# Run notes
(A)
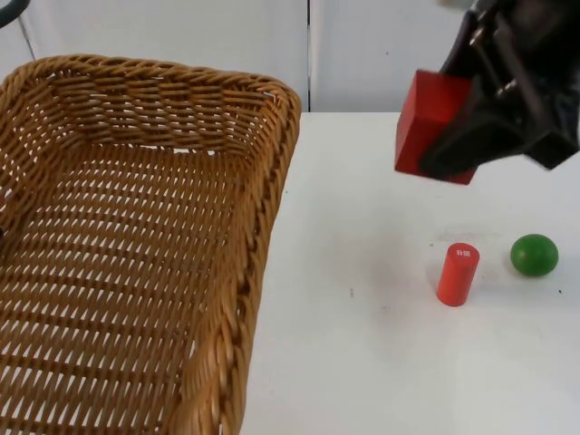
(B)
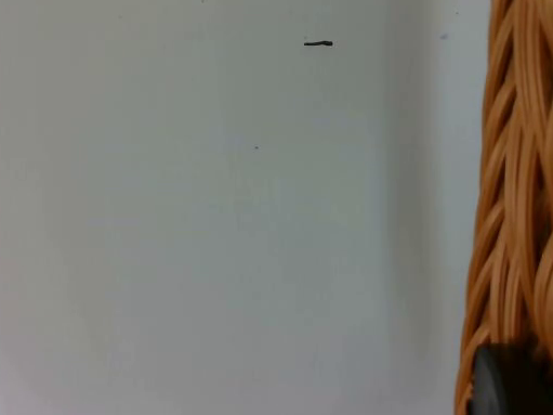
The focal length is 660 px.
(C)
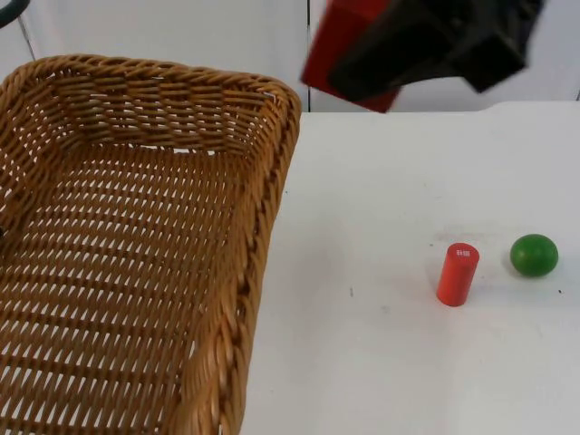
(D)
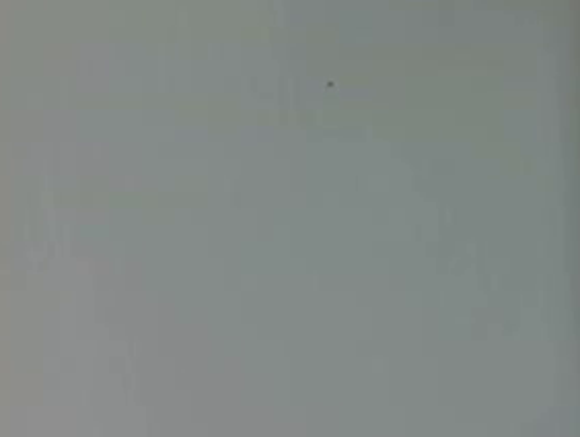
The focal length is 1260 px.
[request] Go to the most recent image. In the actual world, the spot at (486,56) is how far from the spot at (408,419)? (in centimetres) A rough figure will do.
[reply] About 10 cm
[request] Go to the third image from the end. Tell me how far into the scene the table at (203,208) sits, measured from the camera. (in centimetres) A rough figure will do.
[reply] About 31 cm
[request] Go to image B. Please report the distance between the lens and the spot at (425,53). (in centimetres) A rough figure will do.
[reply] About 33 cm
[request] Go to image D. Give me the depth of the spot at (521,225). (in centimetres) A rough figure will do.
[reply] About 33 cm
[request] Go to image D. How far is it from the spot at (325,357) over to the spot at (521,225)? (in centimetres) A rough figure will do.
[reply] About 6 cm
